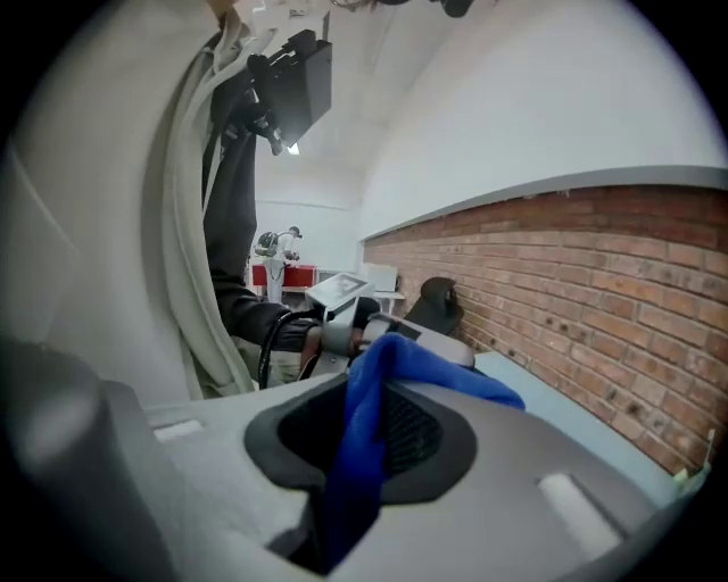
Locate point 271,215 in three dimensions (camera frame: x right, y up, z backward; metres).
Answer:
(-2.039, 1.659, -3.340)

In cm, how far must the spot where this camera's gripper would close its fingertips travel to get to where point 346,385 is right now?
1.5

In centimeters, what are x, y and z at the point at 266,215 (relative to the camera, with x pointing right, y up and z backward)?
(-214.7, 166.5, -332.7)

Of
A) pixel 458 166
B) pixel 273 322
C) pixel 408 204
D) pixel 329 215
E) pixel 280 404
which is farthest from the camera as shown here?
pixel 329 215

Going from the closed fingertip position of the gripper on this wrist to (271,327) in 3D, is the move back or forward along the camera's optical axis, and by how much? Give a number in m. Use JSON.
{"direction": "forward", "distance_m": 0.079}

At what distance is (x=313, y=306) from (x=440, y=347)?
0.14 metres

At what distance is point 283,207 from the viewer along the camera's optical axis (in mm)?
3338

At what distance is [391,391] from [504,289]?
820 mm

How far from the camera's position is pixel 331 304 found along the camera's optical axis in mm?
170

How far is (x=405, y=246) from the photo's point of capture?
1.70 meters

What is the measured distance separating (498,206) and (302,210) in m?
3.63

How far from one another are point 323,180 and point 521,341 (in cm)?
407.3

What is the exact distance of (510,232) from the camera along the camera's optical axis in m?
0.60

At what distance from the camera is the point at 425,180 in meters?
1.05

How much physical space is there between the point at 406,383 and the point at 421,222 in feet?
5.00

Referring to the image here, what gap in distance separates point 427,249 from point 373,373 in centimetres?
135.3

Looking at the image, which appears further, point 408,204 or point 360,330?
point 408,204

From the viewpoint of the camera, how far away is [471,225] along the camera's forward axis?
83.9cm

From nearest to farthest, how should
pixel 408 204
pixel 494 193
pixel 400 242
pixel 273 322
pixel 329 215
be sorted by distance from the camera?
pixel 273 322
pixel 494 193
pixel 408 204
pixel 400 242
pixel 329 215

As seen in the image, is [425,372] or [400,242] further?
[400,242]

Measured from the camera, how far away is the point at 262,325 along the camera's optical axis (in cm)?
19.2

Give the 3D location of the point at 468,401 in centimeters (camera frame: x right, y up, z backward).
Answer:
(4.8, -5.1, -6.4)

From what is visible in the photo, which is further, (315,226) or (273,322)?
(315,226)

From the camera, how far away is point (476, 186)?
0.63 meters

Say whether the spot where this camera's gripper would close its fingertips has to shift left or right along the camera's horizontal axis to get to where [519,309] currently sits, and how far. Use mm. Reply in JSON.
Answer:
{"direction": "right", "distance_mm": 634}

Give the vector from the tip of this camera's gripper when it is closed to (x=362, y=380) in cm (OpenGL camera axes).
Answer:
(0.6, 0.3, 1.6)

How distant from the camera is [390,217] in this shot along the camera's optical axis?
5.689ft
